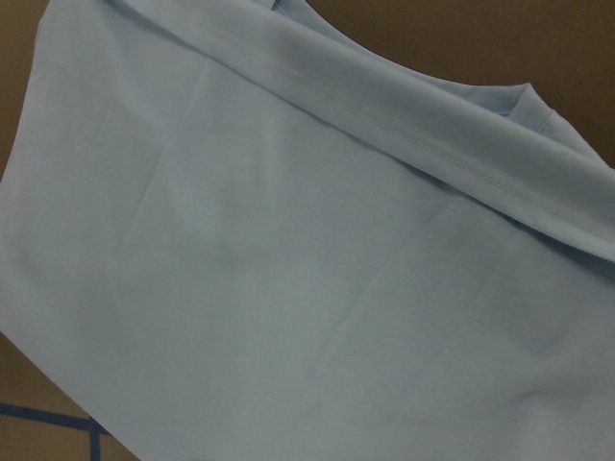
Hey, which is nearer the camera, the surface at [264, 436] or the surface at [570, 50]? Answer in a sentence. The surface at [264, 436] and the surface at [570, 50] differ in depth, and the closer of them is the surface at [570, 50].
When you look at this photo, can you tell me which of the two, the surface at [452, 22] or the surface at [19, 79], is positioned farther away from the camera that took it? Answer in a sentence. Out of the surface at [452, 22] and the surface at [19, 79], the one further from the camera is the surface at [19, 79].
What's the as-the-crow-flies distance from the surface at [452, 22] to the surface at [19, 79]? Answer in a sentence. Measured point to point, the surface at [452, 22] and the surface at [19, 79] are 13.3 in apart.
I'd like the distance from the camera to the surface at [380, 231]. Answer in a sentence. In this image, the depth of the surface at [380, 231] is roughly 10.5 in.
For the log: distance between the surface at [350, 183] and the surface at [380, 231]? Answer in a sentence. The 3D distance between the surface at [350, 183] and the surface at [380, 231] comes to 1.4 in.
Camera-to-surface at [332, 335] range? Tell me briefly. The camera depth at the surface at [332, 335] is 11.0 in.
what is distance between the surface at [332, 335] and the surface at [264, 436]
Answer in a sentence. The 3D distance between the surface at [332, 335] and the surface at [264, 436] comes to 3.3 in.
How far back from the lens is the surface at [350, 183]? Answer in a sentence. The surface at [350, 183] has a depth from the camera of 10.8 in.
